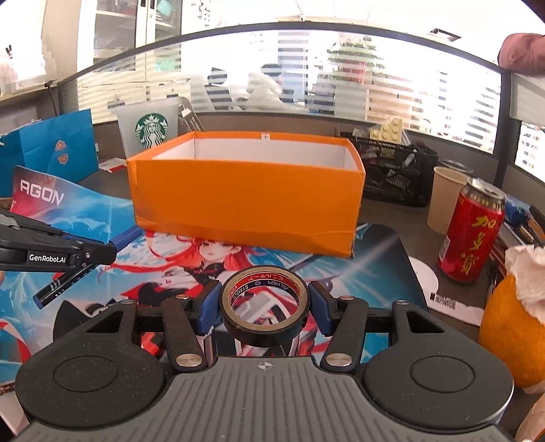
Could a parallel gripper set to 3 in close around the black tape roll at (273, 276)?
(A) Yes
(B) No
A
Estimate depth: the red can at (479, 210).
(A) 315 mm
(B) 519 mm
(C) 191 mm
C
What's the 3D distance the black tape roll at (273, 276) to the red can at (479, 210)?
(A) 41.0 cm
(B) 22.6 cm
B
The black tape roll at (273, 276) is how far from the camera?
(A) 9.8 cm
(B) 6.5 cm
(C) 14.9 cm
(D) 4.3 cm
C
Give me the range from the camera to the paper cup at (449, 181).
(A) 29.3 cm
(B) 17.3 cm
A
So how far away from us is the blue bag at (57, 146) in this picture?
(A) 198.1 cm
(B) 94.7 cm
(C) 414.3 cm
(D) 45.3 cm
D
